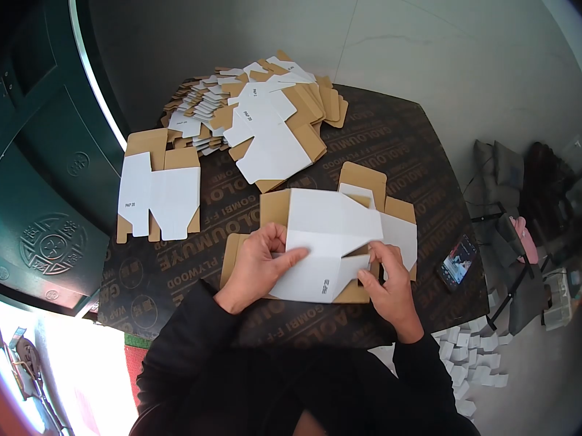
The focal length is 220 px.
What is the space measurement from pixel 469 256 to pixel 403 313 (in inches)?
12.98

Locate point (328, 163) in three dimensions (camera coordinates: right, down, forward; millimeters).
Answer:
(85, -127, 505)

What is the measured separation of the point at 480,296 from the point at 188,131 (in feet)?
2.697

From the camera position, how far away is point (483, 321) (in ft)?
3.136

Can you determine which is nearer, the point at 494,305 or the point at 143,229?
the point at 143,229

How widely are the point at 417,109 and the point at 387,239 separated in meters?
0.610

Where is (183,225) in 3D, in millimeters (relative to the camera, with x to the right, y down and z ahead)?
(-207, 13, 394)

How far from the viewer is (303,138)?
18.91 inches

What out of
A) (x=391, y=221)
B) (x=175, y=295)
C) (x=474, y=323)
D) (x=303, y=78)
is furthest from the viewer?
(x=474, y=323)

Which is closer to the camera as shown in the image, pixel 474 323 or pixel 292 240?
pixel 292 240

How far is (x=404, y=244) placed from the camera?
16.22 inches

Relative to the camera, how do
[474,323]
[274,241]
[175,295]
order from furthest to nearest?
1. [474,323]
2. [175,295]
3. [274,241]

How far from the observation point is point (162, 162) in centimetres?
40.9

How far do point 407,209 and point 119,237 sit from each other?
63.6 cm

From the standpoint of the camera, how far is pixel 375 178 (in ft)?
1.606

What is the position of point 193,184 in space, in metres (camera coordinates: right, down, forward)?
(-0.193, -0.066, 0.410)

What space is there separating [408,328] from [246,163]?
0.409m

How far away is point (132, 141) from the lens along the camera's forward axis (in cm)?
39.8

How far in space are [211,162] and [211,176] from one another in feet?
0.130

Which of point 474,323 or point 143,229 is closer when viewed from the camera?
point 143,229

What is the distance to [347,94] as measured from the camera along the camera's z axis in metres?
0.663

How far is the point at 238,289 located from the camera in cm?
27.0

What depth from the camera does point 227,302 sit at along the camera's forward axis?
0.880ft
